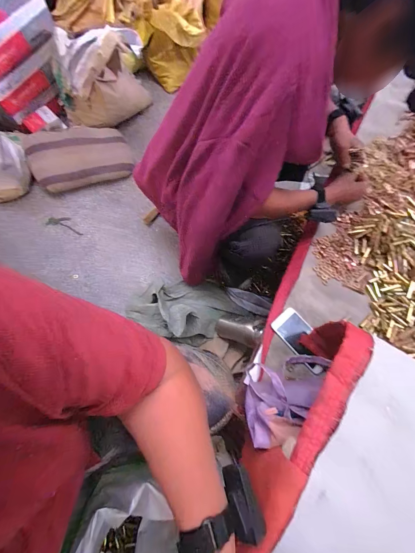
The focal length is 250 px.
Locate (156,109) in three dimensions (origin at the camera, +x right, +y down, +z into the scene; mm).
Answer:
(-275, -900, 1365)

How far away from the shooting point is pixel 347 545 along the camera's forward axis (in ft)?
0.989

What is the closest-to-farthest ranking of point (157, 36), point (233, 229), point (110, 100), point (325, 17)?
1. point (325, 17)
2. point (233, 229)
3. point (110, 100)
4. point (157, 36)

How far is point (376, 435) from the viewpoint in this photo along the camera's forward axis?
34.0 cm

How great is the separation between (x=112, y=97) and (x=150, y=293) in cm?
88.9

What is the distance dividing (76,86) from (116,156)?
288 millimetres

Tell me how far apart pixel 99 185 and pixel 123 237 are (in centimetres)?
29.8

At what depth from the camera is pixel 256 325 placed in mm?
745

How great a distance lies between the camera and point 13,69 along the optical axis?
99.4cm

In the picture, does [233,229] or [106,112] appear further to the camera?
[106,112]

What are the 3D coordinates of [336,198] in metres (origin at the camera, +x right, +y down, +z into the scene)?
(0.323, -0.197, 0.636)

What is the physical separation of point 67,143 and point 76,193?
0.210 m

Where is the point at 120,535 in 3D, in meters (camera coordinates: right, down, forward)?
(-0.231, 0.686, 0.671)

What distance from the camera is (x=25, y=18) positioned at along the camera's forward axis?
0.919 metres

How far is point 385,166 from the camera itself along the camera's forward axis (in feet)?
2.499

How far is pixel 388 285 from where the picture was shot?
2.024 ft

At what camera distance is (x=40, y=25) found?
37.27 inches

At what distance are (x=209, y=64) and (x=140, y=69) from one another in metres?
1.020

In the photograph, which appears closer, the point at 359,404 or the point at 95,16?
the point at 359,404

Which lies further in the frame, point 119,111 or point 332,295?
point 119,111

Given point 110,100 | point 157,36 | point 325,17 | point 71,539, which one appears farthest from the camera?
point 157,36

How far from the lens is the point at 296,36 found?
47.0cm

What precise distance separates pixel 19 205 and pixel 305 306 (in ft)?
4.097
